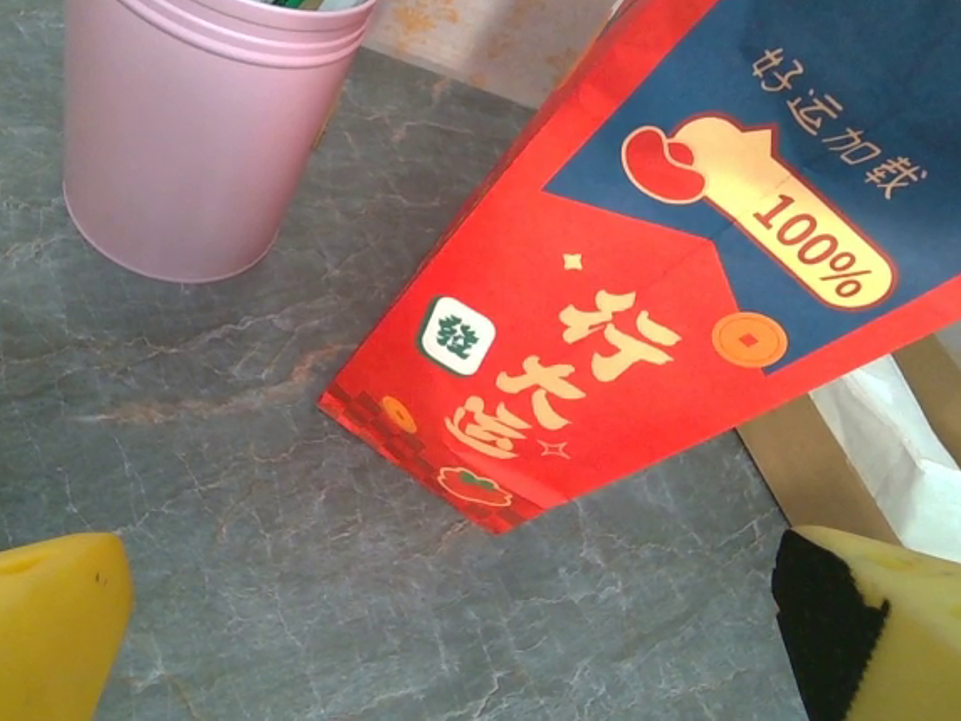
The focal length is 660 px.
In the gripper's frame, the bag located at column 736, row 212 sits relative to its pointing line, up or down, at 2.3 centimetres up.
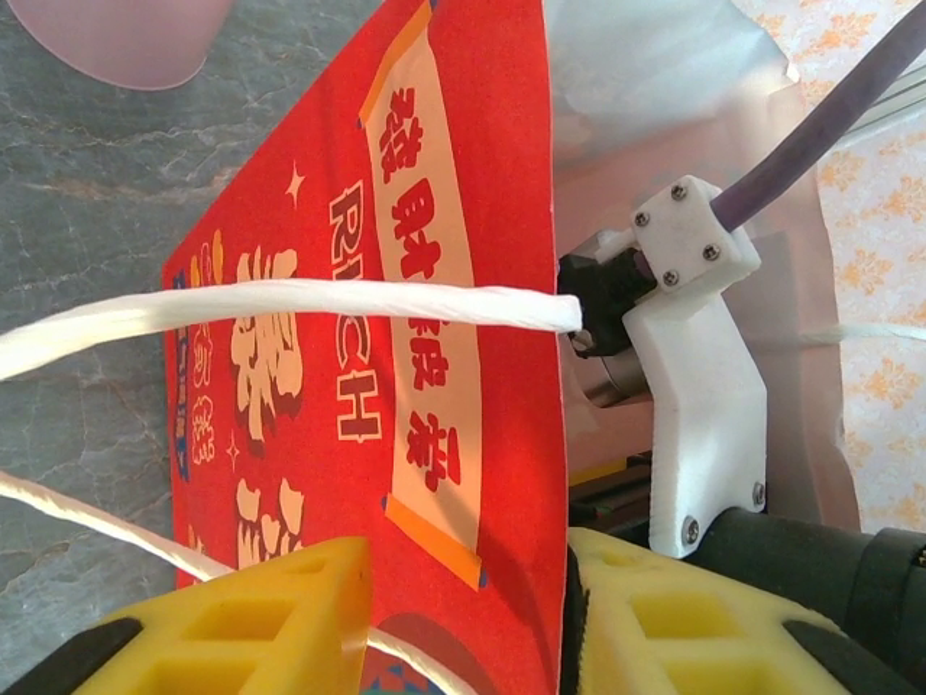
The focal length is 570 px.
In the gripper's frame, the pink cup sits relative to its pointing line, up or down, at 8.7 centimetres up.
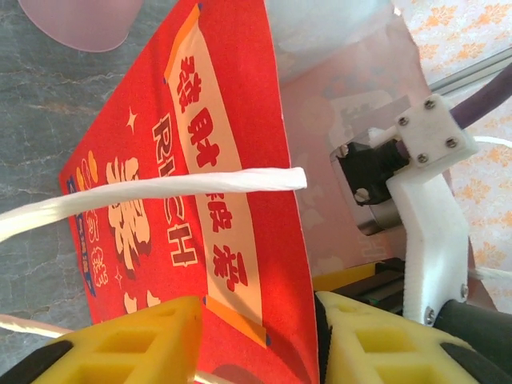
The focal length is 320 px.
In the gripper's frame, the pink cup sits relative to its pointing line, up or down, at 8.6 centimetres up.
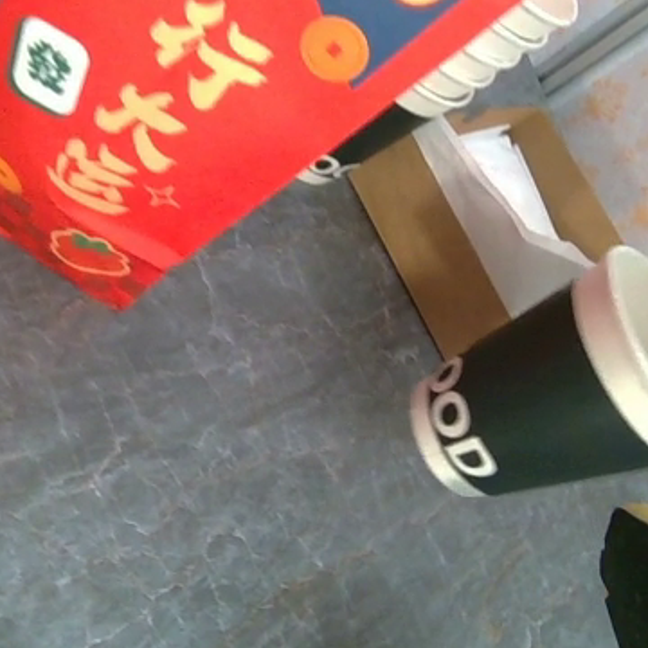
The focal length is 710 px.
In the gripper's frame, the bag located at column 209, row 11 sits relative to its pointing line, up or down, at 5.3 centimetres up.
